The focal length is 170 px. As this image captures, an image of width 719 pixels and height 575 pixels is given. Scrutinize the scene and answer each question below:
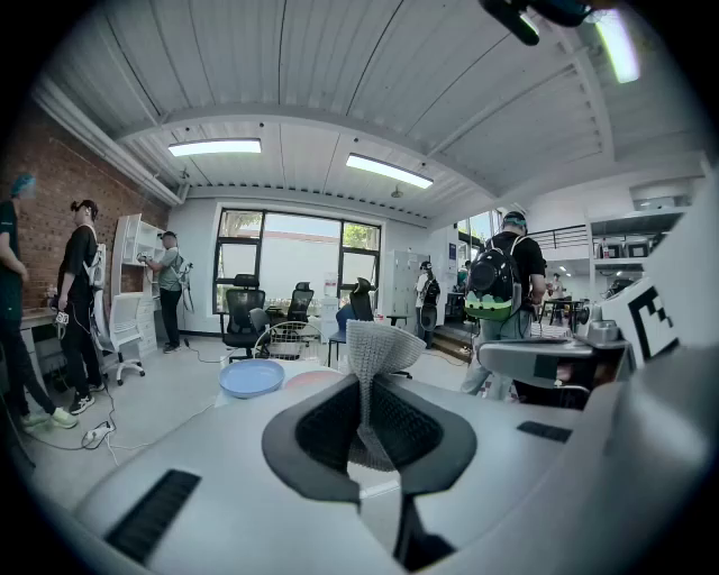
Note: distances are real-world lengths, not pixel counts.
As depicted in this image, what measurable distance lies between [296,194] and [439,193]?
268.5cm

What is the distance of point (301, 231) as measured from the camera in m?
3.31

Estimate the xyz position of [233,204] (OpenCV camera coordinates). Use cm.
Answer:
(-249.9, -165.6, 266.3)

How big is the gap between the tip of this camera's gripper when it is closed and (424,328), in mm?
3151

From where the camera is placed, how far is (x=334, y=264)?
3538mm

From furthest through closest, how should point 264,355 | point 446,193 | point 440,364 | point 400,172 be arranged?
point 446,193, point 440,364, point 400,172, point 264,355

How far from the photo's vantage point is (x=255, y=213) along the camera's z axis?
296.9 centimetres

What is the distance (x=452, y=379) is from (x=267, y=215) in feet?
13.67

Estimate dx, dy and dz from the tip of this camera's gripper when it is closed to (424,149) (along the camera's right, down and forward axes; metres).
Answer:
(0.755, -1.743, 1.534)

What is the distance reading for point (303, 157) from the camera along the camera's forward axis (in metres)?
2.02

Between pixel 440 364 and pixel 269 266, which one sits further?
pixel 269 266

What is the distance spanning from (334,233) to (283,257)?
117.7cm

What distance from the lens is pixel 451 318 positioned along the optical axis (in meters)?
4.01

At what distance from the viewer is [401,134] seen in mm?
1538

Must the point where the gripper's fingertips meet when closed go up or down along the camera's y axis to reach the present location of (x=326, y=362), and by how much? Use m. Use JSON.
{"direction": "down", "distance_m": 0.940}

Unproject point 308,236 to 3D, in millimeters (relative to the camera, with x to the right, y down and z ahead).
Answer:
(-1088, -1099, 3352)

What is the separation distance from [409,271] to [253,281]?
272.5cm

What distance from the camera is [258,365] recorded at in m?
0.62

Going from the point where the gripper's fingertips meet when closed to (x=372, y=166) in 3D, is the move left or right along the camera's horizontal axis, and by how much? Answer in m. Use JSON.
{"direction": "right", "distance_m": 0.128}

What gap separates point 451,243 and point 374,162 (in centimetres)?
336.8

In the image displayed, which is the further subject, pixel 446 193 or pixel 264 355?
pixel 446 193

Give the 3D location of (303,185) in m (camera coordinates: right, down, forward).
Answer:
(-1.050, -1.912, 2.764)

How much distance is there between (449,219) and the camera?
3239mm

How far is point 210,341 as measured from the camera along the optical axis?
225.3 cm

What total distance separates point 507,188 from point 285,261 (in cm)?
420.7

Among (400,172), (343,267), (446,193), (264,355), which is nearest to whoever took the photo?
(264,355)

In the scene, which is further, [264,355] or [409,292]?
[409,292]
